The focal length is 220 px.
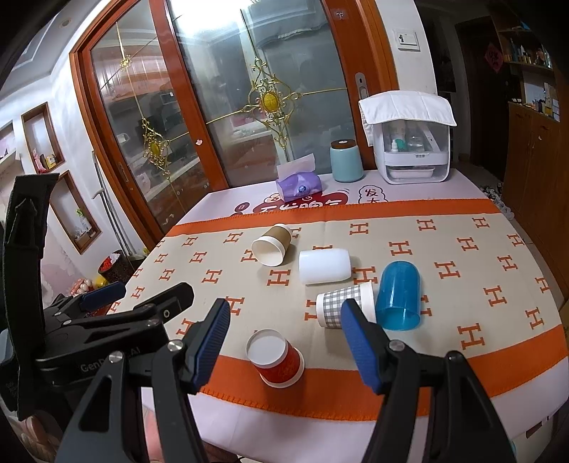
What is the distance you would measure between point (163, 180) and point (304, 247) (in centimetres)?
108.7

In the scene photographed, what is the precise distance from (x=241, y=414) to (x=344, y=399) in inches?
5.88

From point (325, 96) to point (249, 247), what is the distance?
620 mm

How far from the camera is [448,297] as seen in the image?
11.61 inches

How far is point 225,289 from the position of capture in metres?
0.46

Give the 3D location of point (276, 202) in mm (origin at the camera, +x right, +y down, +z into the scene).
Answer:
(-29, -145, 728)

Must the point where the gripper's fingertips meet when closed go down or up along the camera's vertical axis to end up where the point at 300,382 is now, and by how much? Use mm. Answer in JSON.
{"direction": "down", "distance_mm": 162}

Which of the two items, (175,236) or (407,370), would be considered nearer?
(407,370)

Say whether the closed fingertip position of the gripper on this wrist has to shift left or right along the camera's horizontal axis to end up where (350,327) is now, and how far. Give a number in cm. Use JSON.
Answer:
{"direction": "right", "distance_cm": 3.4}

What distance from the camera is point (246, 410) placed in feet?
0.81

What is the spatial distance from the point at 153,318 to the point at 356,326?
0.363 ft

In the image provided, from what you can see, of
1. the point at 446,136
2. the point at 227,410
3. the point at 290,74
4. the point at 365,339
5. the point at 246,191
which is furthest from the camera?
the point at 246,191

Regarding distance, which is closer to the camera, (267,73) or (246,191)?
(267,73)

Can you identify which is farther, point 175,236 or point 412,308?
point 175,236

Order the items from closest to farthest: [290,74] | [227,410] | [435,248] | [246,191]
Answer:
1. [227,410]
2. [435,248]
3. [290,74]
4. [246,191]

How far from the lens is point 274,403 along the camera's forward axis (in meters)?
0.25

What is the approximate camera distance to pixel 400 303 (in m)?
0.26

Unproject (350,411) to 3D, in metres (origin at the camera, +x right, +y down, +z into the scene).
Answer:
(0.086, 0.220, 0.216)

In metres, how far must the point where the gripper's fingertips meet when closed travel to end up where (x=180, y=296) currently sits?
0.08

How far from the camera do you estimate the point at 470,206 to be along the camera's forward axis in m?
0.45

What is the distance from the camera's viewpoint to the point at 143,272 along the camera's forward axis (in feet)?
1.99

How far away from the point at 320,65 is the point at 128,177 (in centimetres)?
125.2

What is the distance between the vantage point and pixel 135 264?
1397 millimetres

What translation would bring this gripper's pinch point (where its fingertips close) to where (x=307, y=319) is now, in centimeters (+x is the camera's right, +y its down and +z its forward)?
(3.6, 9.0, 22.6)

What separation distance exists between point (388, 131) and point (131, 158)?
1.39 m

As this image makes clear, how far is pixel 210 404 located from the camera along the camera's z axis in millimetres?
260

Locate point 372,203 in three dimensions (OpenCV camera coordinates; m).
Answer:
(0.249, -0.120, 0.580)
